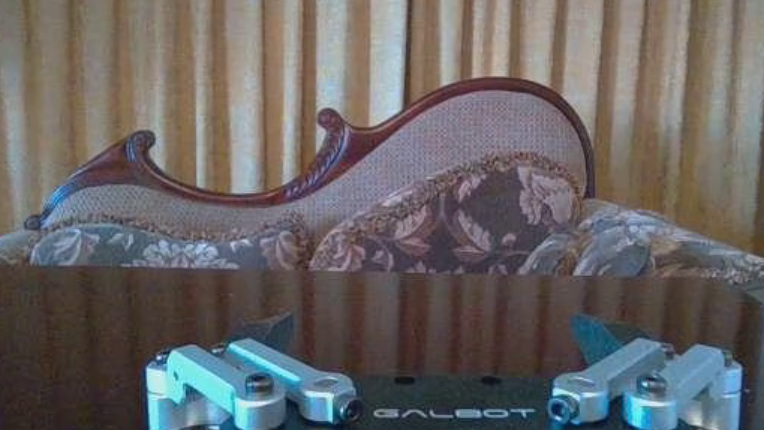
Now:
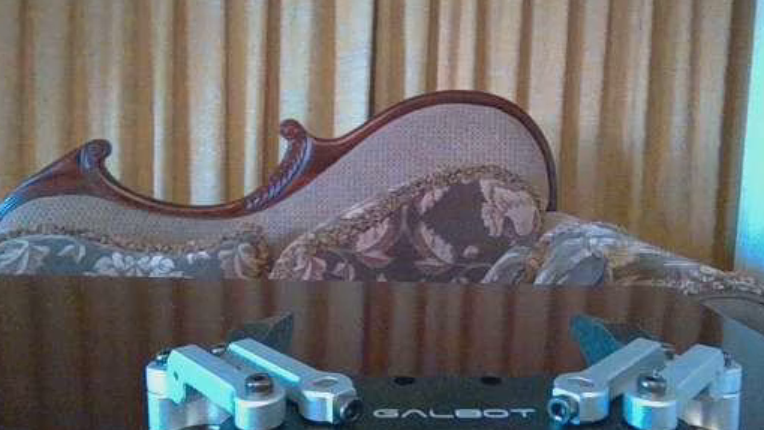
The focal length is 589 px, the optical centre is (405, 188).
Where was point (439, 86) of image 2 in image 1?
[474, 73]
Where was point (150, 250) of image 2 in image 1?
[195, 238]
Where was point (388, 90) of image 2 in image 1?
[424, 78]
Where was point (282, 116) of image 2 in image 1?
[319, 104]
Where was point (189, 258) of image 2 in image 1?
[232, 246]
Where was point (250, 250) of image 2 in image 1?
[291, 238]
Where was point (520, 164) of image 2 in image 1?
[557, 150]
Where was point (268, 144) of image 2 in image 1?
[306, 133]
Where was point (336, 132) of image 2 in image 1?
[372, 121]
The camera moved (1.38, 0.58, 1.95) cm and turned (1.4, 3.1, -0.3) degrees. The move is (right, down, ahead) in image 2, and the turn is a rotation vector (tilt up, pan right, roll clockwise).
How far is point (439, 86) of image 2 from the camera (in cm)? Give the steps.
In image 1: (474, 73)
Lens distortion: small
Corrected for the turn = (474, 73) rotated by (-1.4, -3.1, 0.3) degrees = (442, 89)
Parallax in x = 442 - 439 = 3 px, too small to triangulate
Depth by eye ~ 234.1 cm
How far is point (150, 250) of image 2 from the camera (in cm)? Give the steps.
In image 1: (195, 238)
Lens distortion: small
Corrected for the turn = (195, 238) rotated by (-1.4, -3.1, 0.3) degrees = (157, 253)
Parallax in x = 157 - 150 = 7 px, too small to triangulate
Depth by eye ~ 152.3 cm
